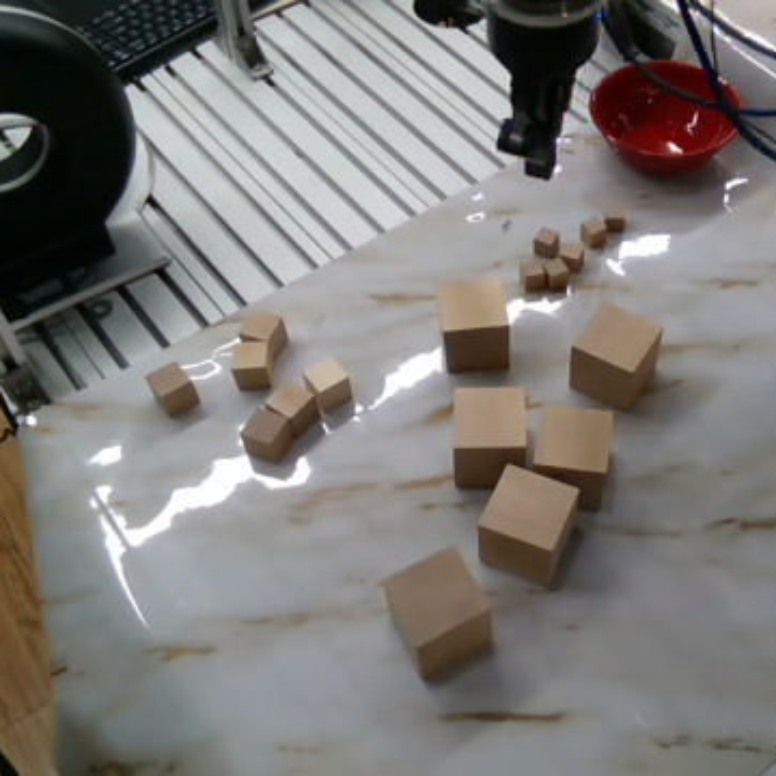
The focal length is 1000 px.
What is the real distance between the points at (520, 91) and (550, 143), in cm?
6.8
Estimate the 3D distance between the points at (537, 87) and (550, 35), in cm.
4.2
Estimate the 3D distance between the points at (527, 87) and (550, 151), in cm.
8.9
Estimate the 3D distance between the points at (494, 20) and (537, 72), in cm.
4.2
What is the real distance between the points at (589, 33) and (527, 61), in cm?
4.4
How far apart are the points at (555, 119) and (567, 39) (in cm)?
8.1
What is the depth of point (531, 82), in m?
0.66
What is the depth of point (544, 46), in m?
0.63
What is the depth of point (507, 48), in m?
0.64
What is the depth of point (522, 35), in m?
0.63
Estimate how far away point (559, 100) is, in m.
0.69
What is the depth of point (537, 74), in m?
0.65
